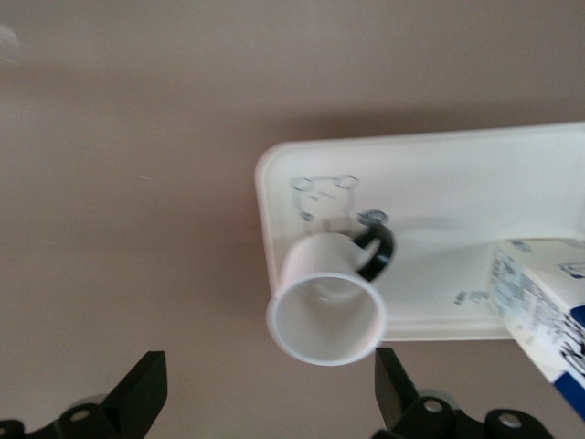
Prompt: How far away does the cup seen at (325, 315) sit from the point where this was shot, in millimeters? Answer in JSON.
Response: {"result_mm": 363}

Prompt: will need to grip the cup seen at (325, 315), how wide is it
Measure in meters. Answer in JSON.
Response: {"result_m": 0.083}

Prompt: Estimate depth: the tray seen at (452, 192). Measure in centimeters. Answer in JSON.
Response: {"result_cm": 32.2}

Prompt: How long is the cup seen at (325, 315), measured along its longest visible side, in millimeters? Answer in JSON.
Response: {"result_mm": 120}

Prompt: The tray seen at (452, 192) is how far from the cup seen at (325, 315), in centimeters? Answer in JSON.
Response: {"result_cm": 17.1}

